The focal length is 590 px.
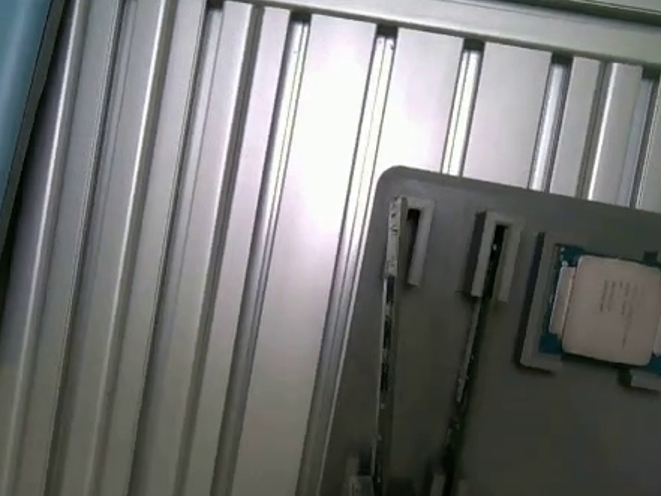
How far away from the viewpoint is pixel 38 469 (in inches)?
10.82

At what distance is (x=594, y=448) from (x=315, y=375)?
0.420 feet

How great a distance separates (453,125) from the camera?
10.63 inches

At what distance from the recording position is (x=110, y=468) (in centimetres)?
27.4

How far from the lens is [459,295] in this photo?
0.849 feet

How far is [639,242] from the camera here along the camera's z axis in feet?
0.83

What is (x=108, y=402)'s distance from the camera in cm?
27.6

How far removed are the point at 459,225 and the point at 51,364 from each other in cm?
19.9

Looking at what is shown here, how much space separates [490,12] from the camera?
10.57 inches

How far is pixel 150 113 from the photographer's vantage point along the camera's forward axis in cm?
27.5

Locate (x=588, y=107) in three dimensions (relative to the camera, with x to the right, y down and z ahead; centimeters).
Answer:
(11.6, -6.3, 26.6)

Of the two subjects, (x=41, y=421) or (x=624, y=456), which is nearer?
(x=624, y=456)

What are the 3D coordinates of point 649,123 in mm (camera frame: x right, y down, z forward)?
(143, -56, 264)

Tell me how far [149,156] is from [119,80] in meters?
0.04

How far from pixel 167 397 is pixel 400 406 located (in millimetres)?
109

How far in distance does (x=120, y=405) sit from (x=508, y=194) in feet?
0.66

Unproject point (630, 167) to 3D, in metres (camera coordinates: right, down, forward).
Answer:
(0.134, -0.036, 0.264)

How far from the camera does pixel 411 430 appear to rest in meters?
0.26

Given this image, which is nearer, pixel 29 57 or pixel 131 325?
pixel 29 57

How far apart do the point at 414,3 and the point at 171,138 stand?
126mm
